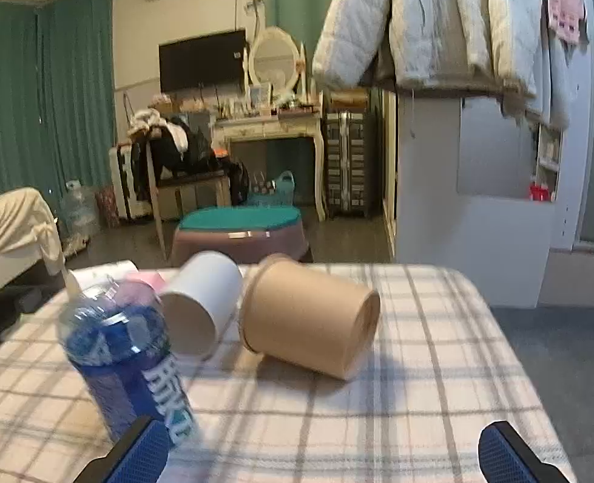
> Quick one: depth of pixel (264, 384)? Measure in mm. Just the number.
283
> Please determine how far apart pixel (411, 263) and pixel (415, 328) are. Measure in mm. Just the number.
1025
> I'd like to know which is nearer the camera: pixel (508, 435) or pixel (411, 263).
pixel (508, 435)
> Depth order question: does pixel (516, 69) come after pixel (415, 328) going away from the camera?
Yes
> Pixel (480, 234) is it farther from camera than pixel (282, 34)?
No
